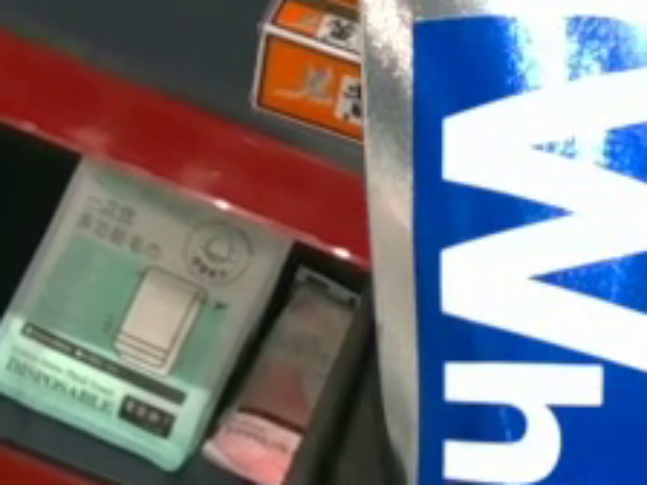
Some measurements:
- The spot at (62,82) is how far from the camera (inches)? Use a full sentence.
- The distance between the lens and the spot at (62,82) is 17.2 in.
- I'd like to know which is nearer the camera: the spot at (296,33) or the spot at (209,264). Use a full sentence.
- The spot at (296,33) and the spot at (209,264) differ in depth, and the closer of them is the spot at (296,33).
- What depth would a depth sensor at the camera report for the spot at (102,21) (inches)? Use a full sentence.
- Measured from the camera, the spot at (102,21) is 17.9 in away.
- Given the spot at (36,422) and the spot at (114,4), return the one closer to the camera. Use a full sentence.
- The spot at (36,422) and the spot at (114,4) differ in depth, and the closer of them is the spot at (114,4).
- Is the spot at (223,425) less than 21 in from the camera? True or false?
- False.
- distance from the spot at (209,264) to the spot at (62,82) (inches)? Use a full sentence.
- Measured point to point, the spot at (209,264) and the spot at (62,82) are 13.8 in apart.
